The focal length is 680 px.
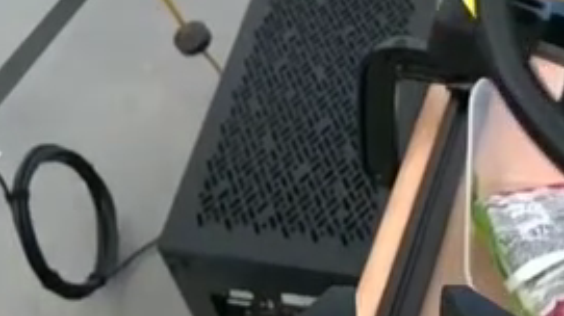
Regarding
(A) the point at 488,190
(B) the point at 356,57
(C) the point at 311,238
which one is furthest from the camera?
(B) the point at 356,57

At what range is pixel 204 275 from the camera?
0.73 meters

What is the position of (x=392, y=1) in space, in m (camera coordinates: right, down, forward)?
(0.147, -0.206, 0.895)

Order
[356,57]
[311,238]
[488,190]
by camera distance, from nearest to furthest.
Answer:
[488,190], [311,238], [356,57]

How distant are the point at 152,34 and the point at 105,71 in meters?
0.16

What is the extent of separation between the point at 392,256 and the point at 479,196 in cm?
6.9

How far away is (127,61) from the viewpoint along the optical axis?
170.4 centimetres

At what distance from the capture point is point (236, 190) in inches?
28.92

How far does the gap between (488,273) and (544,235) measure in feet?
0.14

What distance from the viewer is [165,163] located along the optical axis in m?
1.49

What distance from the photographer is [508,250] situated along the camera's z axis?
0.30 metres

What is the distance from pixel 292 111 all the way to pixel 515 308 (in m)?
0.51

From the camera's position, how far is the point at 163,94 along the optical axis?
5.316 feet

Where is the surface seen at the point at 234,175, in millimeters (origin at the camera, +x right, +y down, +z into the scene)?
(-50, 20, 747)

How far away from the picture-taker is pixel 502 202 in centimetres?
32.5

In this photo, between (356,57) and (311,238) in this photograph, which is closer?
(311,238)

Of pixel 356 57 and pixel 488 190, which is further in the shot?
pixel 356 57

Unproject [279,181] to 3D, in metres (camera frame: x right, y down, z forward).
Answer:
(0.000, 0.027, 0.734)

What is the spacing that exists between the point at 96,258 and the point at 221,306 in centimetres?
61.8

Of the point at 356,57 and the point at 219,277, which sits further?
the point at 356,57

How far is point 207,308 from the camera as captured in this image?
80.4cm

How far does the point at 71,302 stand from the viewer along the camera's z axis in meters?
1.31

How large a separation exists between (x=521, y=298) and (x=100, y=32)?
163.8 cm
